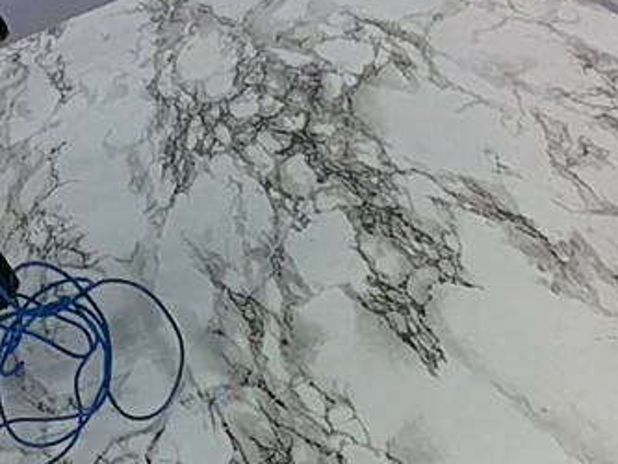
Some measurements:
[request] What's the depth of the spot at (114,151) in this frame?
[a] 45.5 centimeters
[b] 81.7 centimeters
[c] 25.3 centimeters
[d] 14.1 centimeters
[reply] a
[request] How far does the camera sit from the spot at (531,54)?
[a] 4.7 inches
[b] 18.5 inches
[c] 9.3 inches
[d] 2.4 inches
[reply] b
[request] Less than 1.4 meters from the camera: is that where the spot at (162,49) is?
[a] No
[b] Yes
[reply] b
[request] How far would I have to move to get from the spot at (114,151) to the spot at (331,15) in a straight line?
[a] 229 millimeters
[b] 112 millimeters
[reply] a
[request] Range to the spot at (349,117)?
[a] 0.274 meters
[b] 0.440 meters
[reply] b
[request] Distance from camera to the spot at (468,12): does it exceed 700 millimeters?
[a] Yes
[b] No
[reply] b
